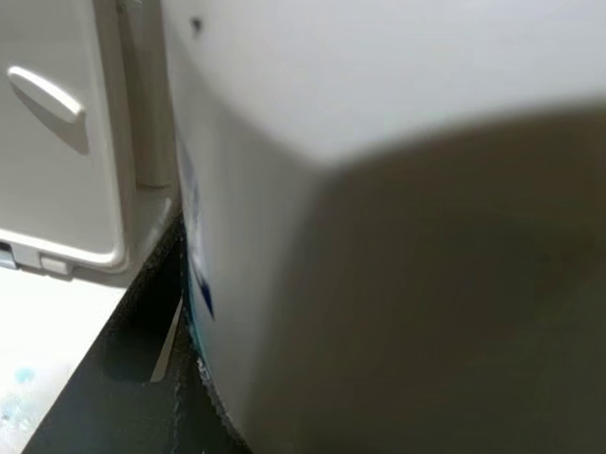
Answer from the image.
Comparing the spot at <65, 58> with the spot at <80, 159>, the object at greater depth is the spot at <80, 159>.
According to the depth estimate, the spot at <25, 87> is 0.331 metres from the camera.
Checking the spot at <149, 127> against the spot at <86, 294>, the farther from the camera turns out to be the spot at <86, 294>.
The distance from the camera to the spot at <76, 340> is 0.444 metres.
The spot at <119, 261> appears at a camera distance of 0.435 metres.
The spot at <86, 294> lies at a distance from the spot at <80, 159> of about 0.136 metres.
